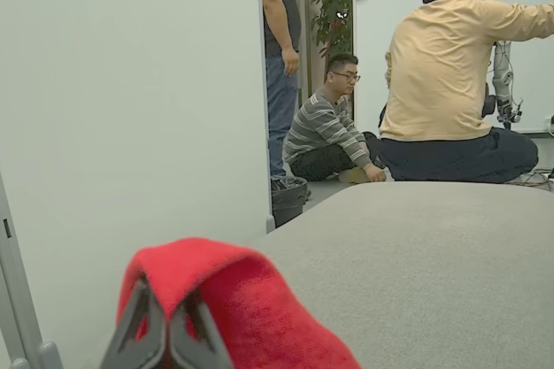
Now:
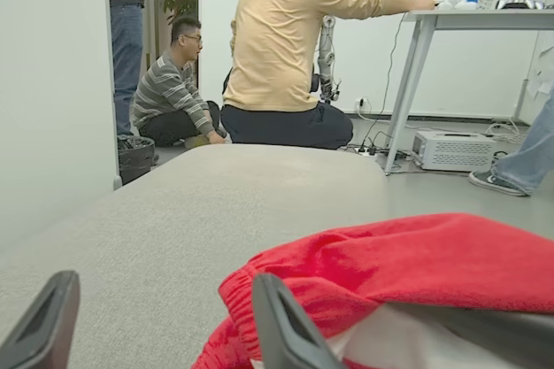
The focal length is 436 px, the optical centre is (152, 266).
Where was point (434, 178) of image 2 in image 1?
out of view
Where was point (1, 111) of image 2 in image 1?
[173, 168]
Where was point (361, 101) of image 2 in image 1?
[552, 118]
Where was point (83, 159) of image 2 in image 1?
[240, 202]
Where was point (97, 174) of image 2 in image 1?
[251, 216]
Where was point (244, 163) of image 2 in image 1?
[401, 203]
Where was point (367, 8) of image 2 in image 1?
[548, 25]
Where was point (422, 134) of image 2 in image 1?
out of view
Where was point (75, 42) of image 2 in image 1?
[235, 101]
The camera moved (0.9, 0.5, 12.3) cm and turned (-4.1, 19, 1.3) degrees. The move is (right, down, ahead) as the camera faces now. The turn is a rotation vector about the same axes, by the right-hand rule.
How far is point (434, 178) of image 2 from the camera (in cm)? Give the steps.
Match in image 1: out of view, so can't triangulate
Depth ≈ 212.3 cm
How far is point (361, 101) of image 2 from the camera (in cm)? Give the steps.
Match in image 1: (552, 118)
Lens distortion: too large to triangulate
Depth ≈ 336.6 cm
